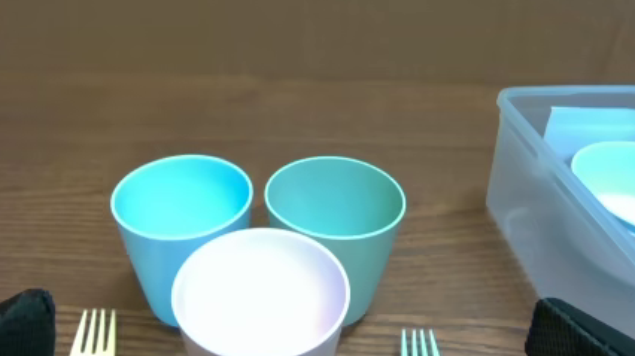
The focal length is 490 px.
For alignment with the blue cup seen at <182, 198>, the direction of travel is left.
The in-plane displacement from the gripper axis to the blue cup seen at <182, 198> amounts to 0.07 metres left and 0.09 metres down.
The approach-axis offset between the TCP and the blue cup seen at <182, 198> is 0.18 metres.
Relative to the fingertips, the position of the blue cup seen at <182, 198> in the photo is higher.
